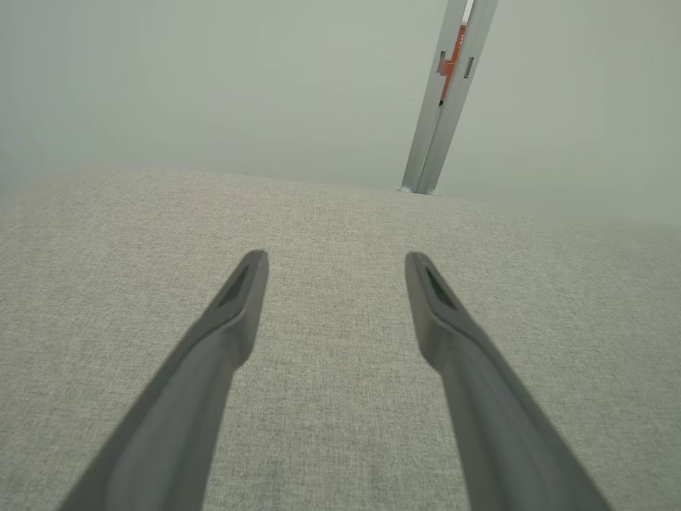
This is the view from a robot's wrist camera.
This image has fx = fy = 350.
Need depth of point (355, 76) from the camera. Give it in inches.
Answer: roughly 23.9 in
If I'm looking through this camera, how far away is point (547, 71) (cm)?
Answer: roughly 60.7 cm
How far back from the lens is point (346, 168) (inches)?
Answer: roughly 28.0 in
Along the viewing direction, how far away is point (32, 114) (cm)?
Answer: roughly 62.8 cm
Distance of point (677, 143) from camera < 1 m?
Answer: yes
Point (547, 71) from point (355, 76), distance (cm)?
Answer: roughly 34.2 cm
